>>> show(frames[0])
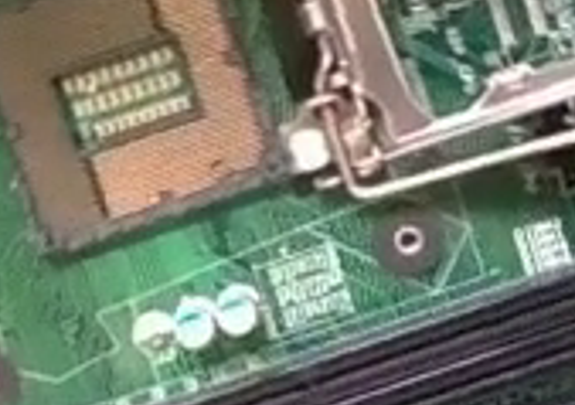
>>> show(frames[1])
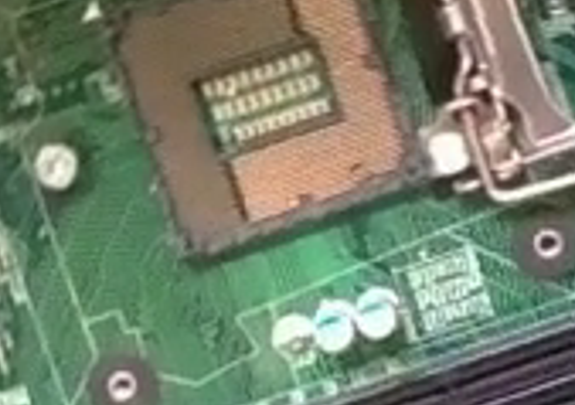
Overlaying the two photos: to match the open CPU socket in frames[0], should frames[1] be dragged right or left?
left
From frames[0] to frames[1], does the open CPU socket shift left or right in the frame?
right
